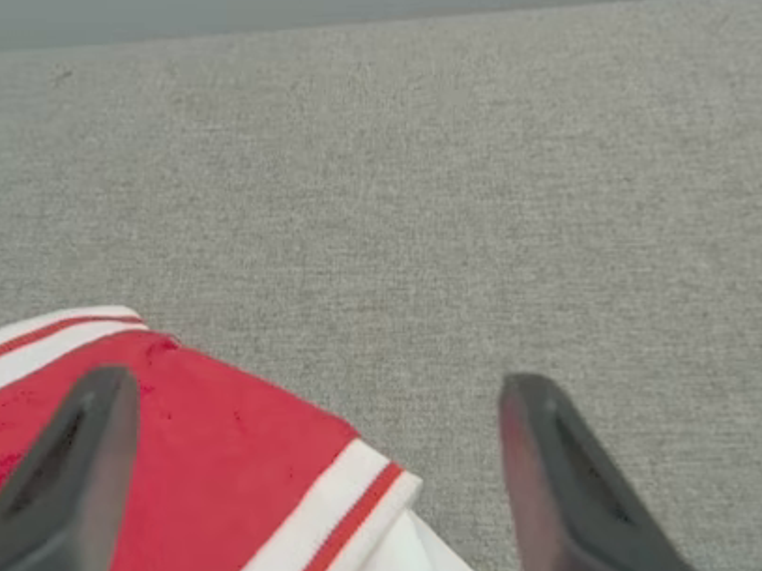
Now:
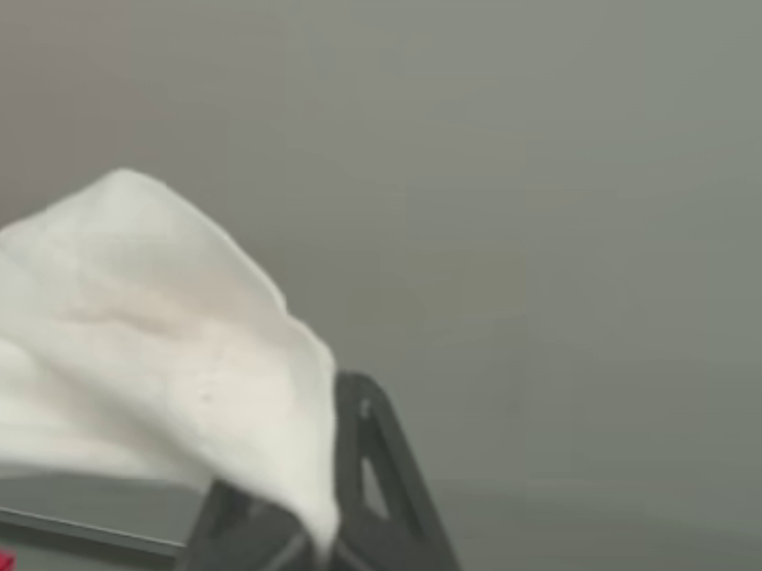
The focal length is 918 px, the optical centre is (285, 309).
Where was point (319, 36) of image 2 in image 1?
out of view
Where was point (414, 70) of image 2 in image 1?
out of view
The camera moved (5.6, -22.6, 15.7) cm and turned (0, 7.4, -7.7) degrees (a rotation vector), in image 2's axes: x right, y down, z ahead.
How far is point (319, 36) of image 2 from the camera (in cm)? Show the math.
Same point in image 1: out of view, so can't triangulate
Depth ≈ 27.4 cm
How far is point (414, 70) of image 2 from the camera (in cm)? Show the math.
Same point in image 1: out of view, so can't triangulate
Depth ≈ 27.8 cm
